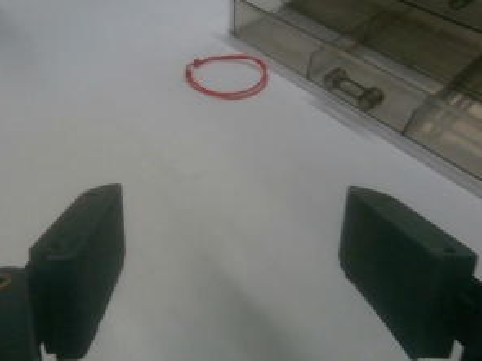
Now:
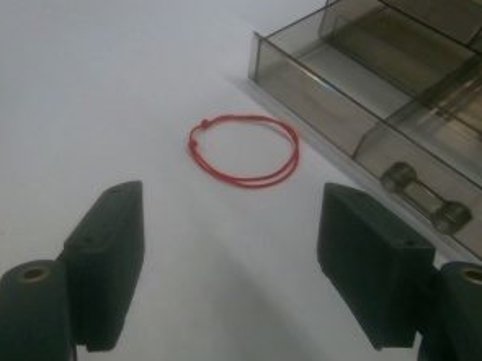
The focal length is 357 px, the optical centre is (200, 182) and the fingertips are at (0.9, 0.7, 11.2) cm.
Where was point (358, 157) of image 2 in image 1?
[311, 77]
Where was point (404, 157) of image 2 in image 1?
[338, 63]
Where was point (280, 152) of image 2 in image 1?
[254, 77]
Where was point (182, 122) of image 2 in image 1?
[179, 62]
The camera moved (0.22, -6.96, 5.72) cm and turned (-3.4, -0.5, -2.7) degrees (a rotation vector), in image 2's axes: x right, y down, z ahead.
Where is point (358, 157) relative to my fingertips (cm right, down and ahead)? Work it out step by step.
In image 1: (311, 77)
Lens distortion: small
With the camera's turn undone = (311, 77) rotated by (3.4, 0.5, 2.7) degrees = (322, 59)
Parallax in y = 59 − 157 = -98 px
Pixels from centre = 59 − 182 = -123 px
Depth = (focal length × move down − pixels from centre × move ahead) / parallax = (357 × (-6.96) − (-123) × 5.72) / (-98) = (-2484.72 − (-703.56)) / (-98) = -1781.16 / (-98) = 18.2 cm
Right of the camera = (x − centre x) × depth / focal length = (358 − 200) × 18.2 / 357 = 8.1 cm
Down from the camera = (y − centre y) × depth / focal length = (157 − 182) × 18.2 / 357 = -1.3 cm
Offset = (right, down, depth) − fingertips = (8.1, -1.3, 18.2) − (0.9, 0.7, 11.2) = (7.2, -2.0, 7.0) cm
Between the fingers? no
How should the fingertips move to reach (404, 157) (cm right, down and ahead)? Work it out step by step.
In image 1: (338, 63)
Lens distortion: small
With the camera's turn undone = (338, 63) rotated by (3.4, 0.5, 2.7) degrees = (351, 45)
Parallax in y = 45 − 157 = -112 px
Pixels from centre = 45 − 182 = -137 px
Depth = (focal length × move down − pixels from centre × move ahead) / parallax = (357 × (-6.96) − (-137) × 5.72) / (-112) = (-2484.72 − (-783.64)) / (-112) = -1701.08 / (-112) = 15.2 cm
Right of the camera = (x − centre x) × depth / focal length = (404 − 200) × 15.2 / 357 = 8.7 cm
Down from the camera = (y − centre y) × depth / focal length = (157 − 182) × 15.2 / 357 = -1.1 cm
Offset = (right, down, depth) − fingertips = (8.7, -1.1, 15.2) − (0.9, 0.7, 11.2) = (7.8, -1.8, 4.0) cm
Between the fingers? no
